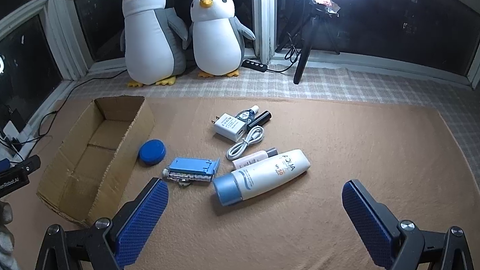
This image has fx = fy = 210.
The physical width of the white sunscreen bottle near (x=254, y=180) comes out to 1.7in.
In this image, the depth of the cardboard box is roughly 10.9in.
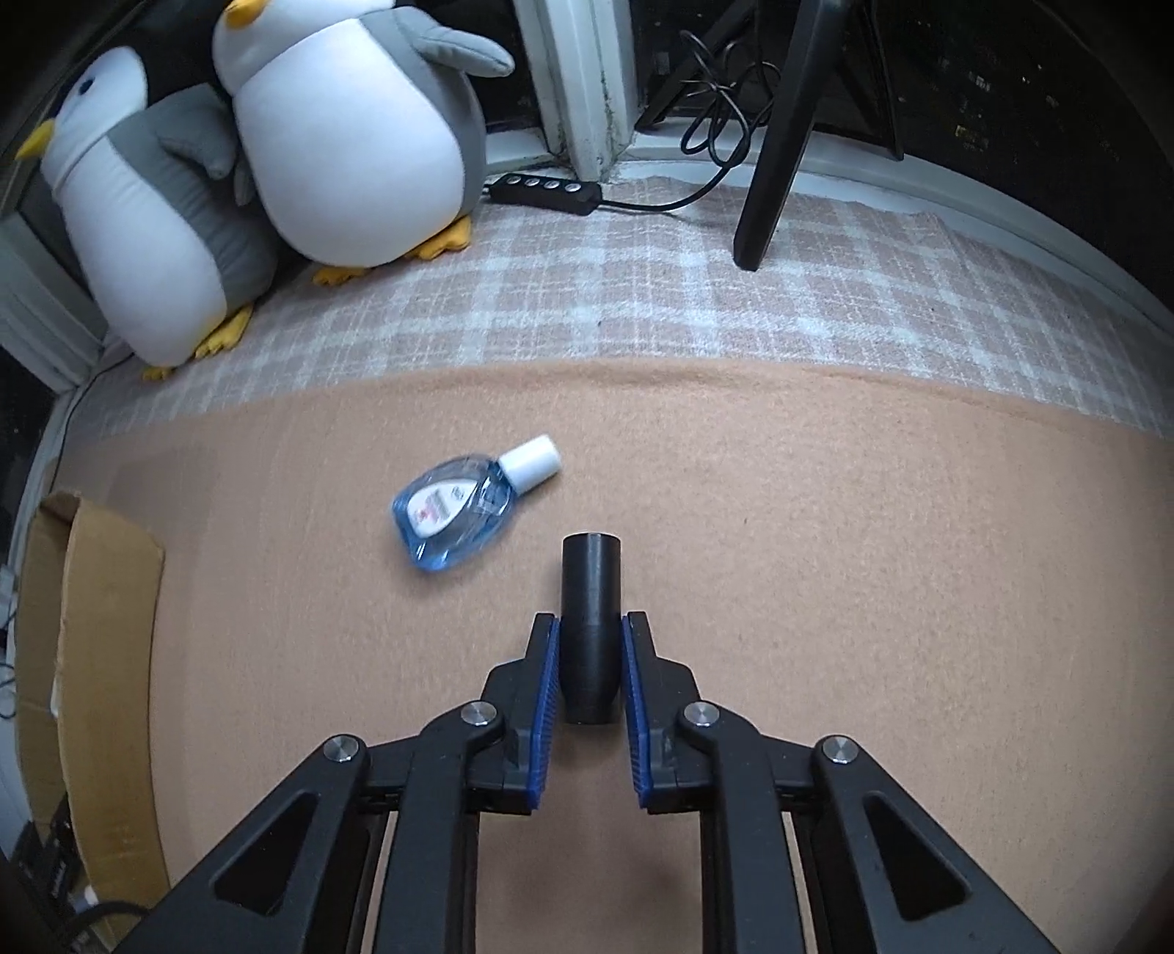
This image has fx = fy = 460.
The physical width of the short black cylinder comes out to 0.6in.
In this image, the depth of the short black cylinder is roughly 4.4in.
